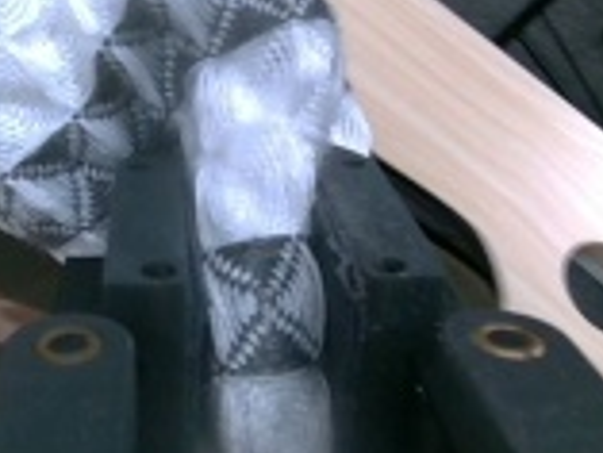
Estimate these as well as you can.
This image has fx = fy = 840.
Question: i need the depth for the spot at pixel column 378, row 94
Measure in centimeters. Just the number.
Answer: 45.0

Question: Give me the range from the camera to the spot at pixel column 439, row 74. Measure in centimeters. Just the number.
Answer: 47.1

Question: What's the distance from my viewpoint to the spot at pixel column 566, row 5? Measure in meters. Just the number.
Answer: 1.495

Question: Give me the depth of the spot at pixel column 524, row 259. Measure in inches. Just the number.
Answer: 17.2

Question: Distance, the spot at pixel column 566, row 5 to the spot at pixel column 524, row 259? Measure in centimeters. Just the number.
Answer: 118.0

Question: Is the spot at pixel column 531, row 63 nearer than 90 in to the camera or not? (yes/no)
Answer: yes

